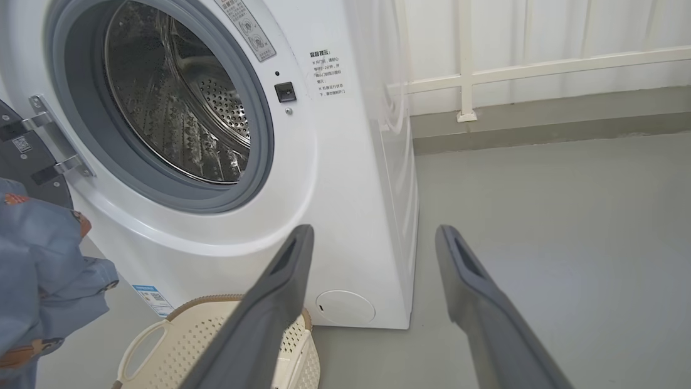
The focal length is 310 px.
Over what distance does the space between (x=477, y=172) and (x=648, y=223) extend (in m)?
0.406

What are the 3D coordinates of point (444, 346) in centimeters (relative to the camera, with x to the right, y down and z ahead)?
(16.3, 24.9, 50.1)

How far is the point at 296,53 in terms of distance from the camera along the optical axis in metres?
0.307

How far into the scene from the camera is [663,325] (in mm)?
421

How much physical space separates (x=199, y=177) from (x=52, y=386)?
1.868ft

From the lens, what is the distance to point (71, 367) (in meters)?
0.679

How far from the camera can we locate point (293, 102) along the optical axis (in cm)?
35.7

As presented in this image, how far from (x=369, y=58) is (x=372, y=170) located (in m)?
0.129

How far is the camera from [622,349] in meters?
0.416

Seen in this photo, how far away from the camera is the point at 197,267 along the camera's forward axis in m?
0.553

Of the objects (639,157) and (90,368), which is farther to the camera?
(639,157)

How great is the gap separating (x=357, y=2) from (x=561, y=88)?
3.325 ft

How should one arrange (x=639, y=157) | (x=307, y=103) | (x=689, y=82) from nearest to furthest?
1. (x=307, y=103)
2. (x=639, y=157)
3. (x=689, y=82)

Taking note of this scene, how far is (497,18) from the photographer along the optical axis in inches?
34.48

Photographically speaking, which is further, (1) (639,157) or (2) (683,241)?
(1) (639,157)

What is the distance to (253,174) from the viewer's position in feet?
1.404

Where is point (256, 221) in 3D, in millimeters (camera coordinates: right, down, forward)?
(-136, 42, 480)
